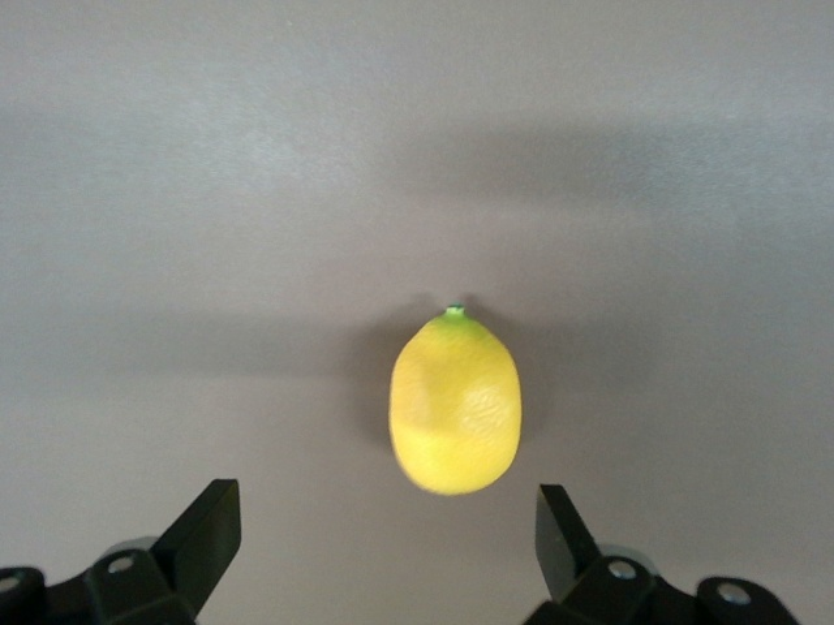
The physical width of the lemon comes out to 5.9 cm.
At its longest, the lemon measures roughly 9.0 cm.
